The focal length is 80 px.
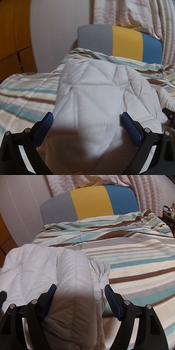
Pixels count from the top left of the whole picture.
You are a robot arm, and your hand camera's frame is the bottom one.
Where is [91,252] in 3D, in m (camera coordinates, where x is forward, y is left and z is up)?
(0.290, -0.016, 0.033)

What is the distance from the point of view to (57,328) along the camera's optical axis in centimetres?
5.6

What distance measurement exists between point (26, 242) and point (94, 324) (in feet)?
5.511

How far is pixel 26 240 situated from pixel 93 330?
166.1 cm

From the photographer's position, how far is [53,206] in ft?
2.240

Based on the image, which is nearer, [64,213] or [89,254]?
[89,254]

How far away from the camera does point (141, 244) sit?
26.8cm

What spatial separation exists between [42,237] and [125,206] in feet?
2.994

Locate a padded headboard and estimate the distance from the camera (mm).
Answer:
[91, 201], 685 mm

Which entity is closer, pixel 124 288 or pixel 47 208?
pixel 124 288

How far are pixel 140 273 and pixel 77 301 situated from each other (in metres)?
0.197

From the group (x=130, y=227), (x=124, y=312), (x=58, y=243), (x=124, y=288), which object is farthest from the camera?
(x=130, y=227)

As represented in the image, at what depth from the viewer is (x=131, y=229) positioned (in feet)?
1.557

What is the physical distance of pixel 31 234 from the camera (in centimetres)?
113.3

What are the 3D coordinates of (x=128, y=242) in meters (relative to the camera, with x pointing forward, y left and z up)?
(0.292, -0.163, 0.080)

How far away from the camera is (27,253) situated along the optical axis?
157 mm

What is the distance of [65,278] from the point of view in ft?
0.352

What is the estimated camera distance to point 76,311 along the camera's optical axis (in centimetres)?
7.1
